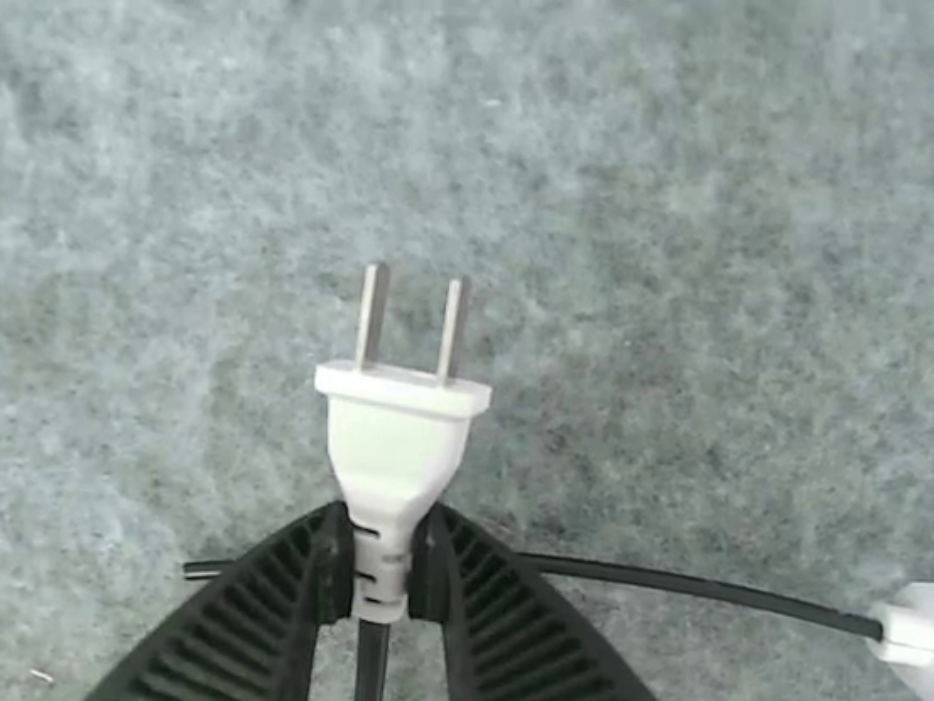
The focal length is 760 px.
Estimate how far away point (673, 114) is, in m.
0.138
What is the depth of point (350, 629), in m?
0.146
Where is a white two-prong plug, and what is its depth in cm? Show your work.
Location: (397, 431)
Edge pixels: (328, 415), (456, 467)
Span in the image = sqrt((456 - 328)**2 + (467 - 415)**2) = 138 px
True span ~ 2.1 cm
Distance from the camera = focal length * true span / span in the image = 760 * 2.1 / 138 = 11.6 cm
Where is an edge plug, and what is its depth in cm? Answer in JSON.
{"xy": [928, 642], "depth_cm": 13.1}
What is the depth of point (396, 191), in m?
0.138
